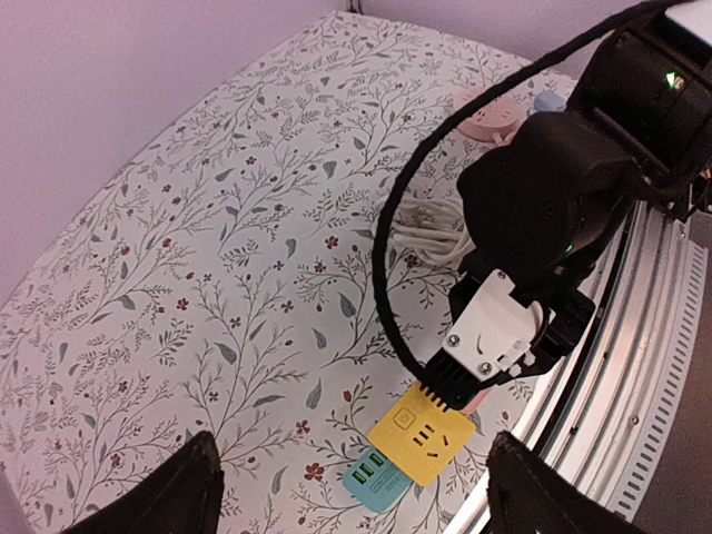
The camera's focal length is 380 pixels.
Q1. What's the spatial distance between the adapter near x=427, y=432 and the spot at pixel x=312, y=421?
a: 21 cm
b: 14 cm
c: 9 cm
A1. b

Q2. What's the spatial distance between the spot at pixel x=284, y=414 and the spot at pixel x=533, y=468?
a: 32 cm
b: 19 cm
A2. a

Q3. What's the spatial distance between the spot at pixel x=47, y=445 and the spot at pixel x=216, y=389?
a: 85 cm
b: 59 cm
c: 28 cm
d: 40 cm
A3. c

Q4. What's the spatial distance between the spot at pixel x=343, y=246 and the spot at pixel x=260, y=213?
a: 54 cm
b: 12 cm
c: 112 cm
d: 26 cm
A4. b

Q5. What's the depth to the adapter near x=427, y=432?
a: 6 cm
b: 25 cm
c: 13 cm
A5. b

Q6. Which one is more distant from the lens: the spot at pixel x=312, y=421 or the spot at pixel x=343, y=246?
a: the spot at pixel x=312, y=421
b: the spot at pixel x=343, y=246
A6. b

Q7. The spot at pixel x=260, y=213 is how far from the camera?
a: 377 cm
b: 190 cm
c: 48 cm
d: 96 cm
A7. c

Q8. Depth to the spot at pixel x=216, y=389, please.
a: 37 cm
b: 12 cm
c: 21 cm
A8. a

